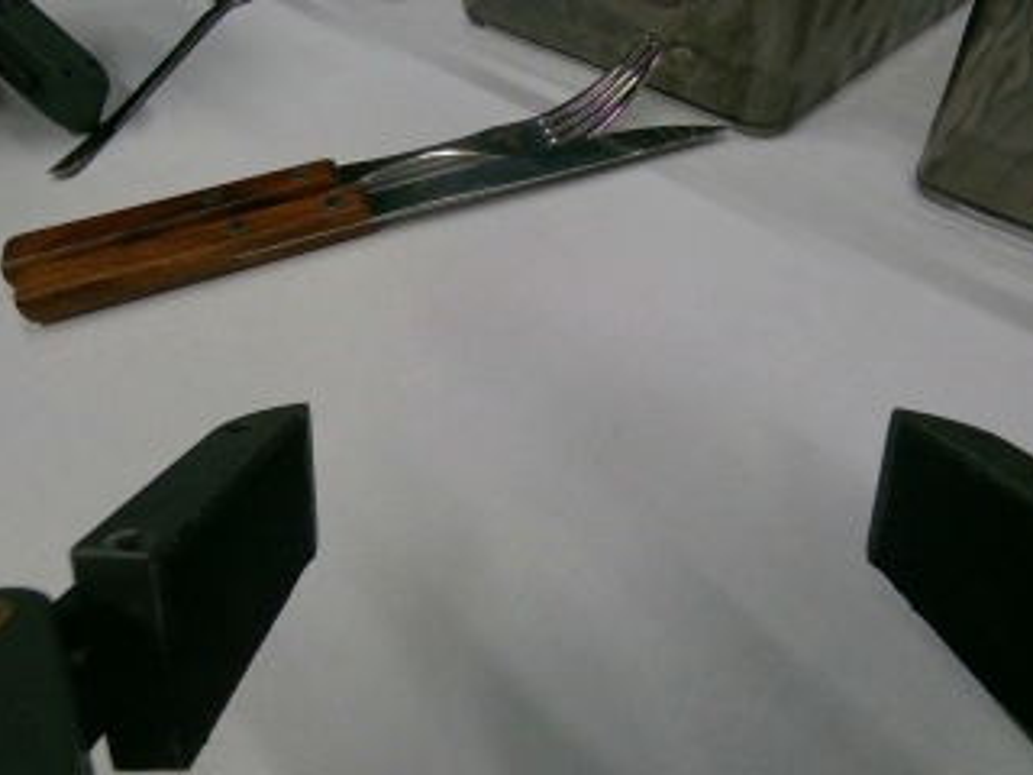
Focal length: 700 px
<question>Looking at this photo, what's the depth of the fork at pixel (582, 117)? No need to be exact. Don't use digits.</question>
<answer>Twenty-two centimetres.</answer>
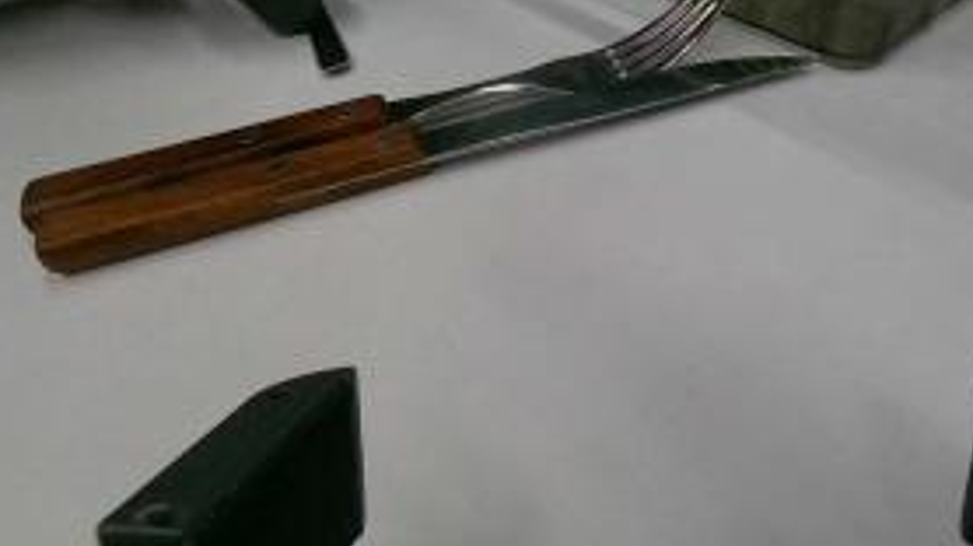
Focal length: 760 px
<question>Looking at this photo, what's the depth of the fork at pixel (642, 54)? No need to be exact. Don't use digits.</question>
<answer>Twenty-two centimetres.</answer>
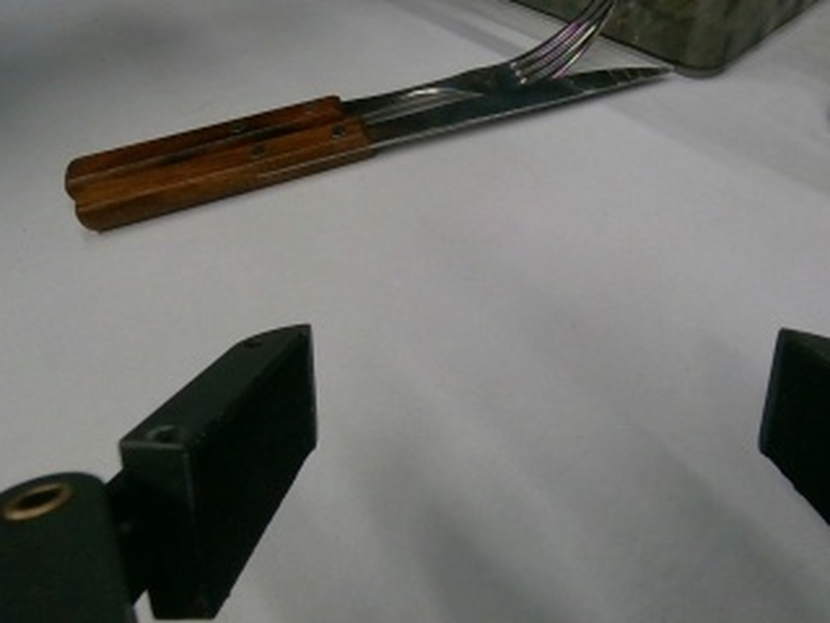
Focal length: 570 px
<question>Looking at this photo, what's the depth of the handle at pixel (143, 180)? No need to be exact. Don't use digits.</question>
<answer>Eighteen centimetres.</answer>
